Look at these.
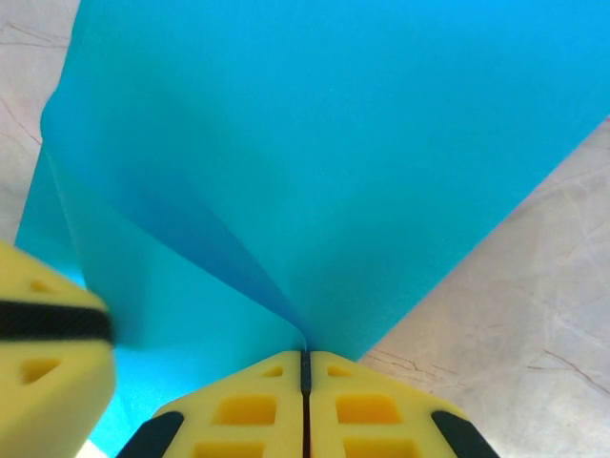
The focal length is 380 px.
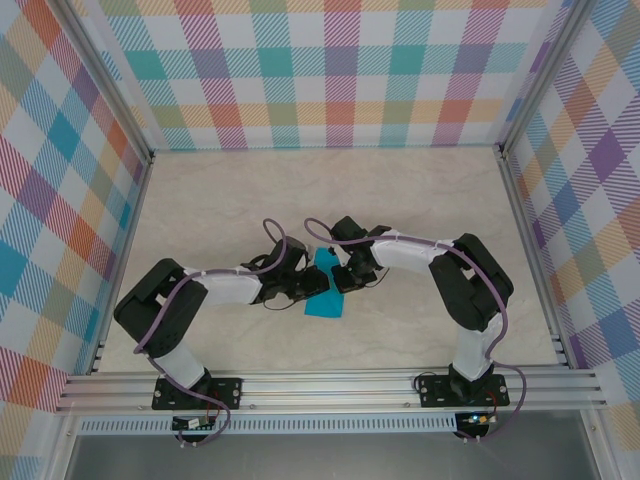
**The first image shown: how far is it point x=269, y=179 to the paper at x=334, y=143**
16 millimetres.

